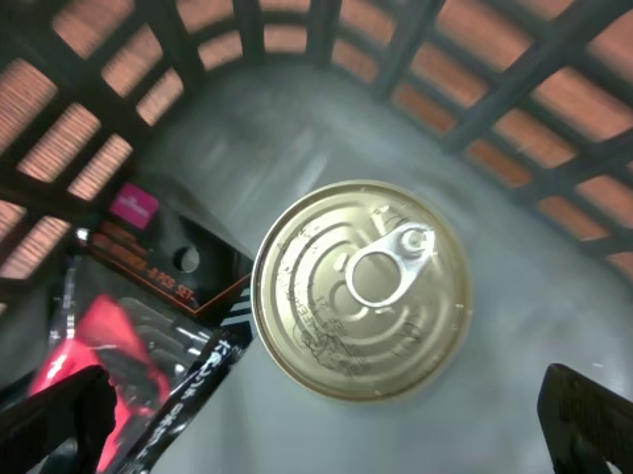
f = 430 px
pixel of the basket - column 565, row 263
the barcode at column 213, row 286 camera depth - No barcode in view
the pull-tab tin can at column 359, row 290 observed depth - 0.178 m
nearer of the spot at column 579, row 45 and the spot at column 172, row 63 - The spot at column 579, row 45
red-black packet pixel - column 131, row 344
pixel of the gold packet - Not in this picture
